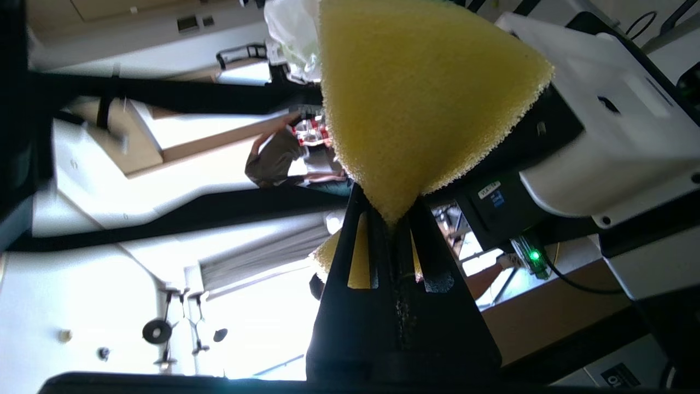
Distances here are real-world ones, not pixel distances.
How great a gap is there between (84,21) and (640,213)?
120.93 inches

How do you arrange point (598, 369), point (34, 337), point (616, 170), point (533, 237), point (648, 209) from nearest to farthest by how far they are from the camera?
point (616, 170), point (648, 209), point (533, 237), point (598, 369), point (34, 337)

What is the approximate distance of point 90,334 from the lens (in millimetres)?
2496

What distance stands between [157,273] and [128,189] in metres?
0.960

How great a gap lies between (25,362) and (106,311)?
2.446 feet

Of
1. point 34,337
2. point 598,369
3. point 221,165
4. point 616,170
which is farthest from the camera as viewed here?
point 221,165

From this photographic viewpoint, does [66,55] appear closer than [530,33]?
No

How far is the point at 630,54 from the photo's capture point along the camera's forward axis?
376 mm

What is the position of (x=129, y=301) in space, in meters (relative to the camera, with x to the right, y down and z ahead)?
(-1.908, 0.889, 3.034)

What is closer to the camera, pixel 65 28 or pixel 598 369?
pixel 598 369

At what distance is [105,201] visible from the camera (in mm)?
2844

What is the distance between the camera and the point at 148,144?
3020 mm

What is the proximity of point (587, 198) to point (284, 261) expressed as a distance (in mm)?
4078

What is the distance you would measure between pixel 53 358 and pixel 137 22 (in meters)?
2.218

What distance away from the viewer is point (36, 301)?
6.858ft

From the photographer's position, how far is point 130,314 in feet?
9.843

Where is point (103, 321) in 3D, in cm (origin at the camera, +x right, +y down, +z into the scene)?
(-187.3, 92.8, 265.3)

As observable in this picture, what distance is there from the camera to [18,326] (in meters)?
1.947

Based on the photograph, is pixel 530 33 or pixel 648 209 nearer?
pixel 530 33

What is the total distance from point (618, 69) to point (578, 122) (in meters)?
0.188

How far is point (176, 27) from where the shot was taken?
7.791 ft

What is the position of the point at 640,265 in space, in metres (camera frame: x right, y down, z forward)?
(0.323, 0.074, 0.387)

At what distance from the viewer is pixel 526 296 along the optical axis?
963 millimetres
